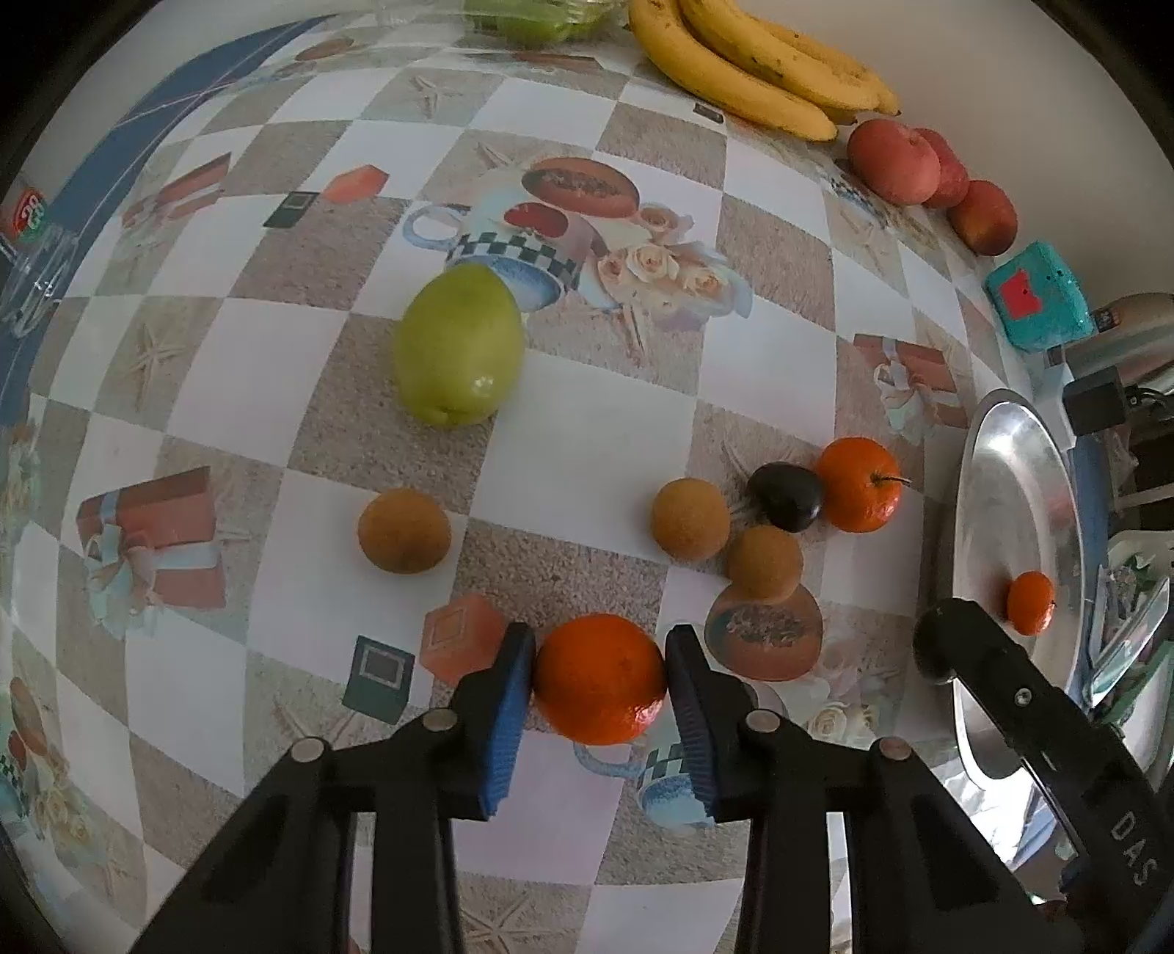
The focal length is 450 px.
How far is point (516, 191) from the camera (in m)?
0.156
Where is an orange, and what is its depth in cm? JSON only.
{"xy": [601, 684], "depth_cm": 10.6}
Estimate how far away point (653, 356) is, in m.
0.158
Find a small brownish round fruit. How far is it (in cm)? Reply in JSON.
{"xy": [405, 534], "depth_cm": 11.5}
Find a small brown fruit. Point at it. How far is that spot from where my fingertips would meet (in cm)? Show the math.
Where the fingertips would meet: at (593, 633), depth ≈ 13.1 cm
Small brown fruit: at (764, 561), depth ≈ 13.5 cm
Forward = object depth - fingertip depth = 13.5 - 13.1 = 0.4 cm
Right of the fingertips ≈ 5.4 cm
Down from the fingertips ≈ -2.0 cm
Straight-line distance = √(forward² + right² + down²) = √(0.4² + 5.4² + (-2.0)²) = 5.8 cm
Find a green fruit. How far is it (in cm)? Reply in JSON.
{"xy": [458, 343], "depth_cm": 10.9}
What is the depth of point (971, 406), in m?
0.204
